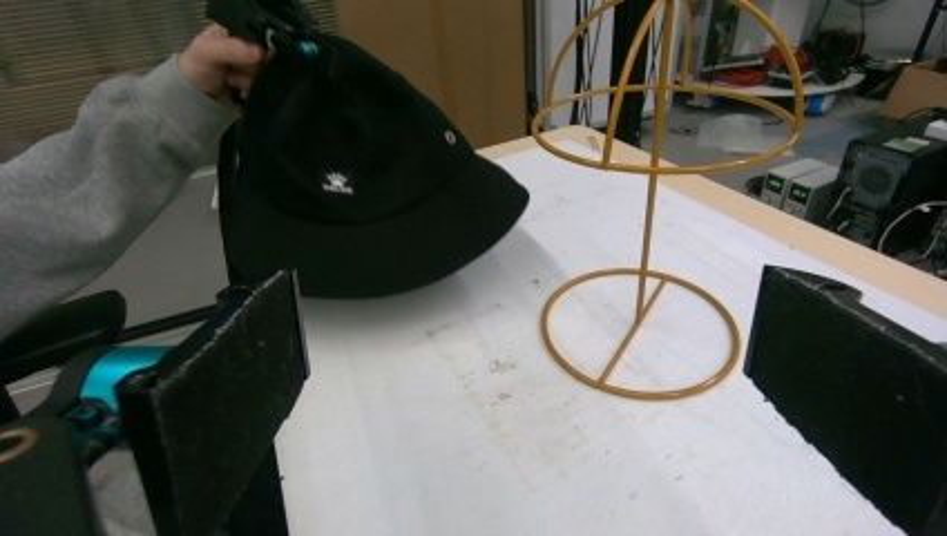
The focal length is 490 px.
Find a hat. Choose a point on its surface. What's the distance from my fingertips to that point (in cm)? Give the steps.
Where the fingertips would meet: pixel (511, 295), depth ~ 11.2 cm
Hat: pixel (367, 204), depth ~ 42.5 cm
Ahead = object depth - fingertip depth = 42.5 - 11.2 = 31.3 cm
Right of the fingertips ~ -10.1 cm
Down from the fingertips ~ -6.2 cm
Total distance = sqrt(ahead**2 + right**2 + down**2) = sqrt(31.3**2 + (-10.1)**2 + (-6.2)**2) = 33.5 cm
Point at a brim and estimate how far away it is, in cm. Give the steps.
Location: (383, 257)
Edge pixels: (226, 246), (519, 216)
Size in the image = sqrt((519 - 226)**2 + (246 - 216)**2) = 295 px
Actual size ~ 26.8 cm
Distance from the camera = focal length * actual size / size in the image = 490 * 26.8 / 295 = 44.5 cm
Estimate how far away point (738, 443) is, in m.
0.313
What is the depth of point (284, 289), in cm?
8.3
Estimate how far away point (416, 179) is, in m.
0.430
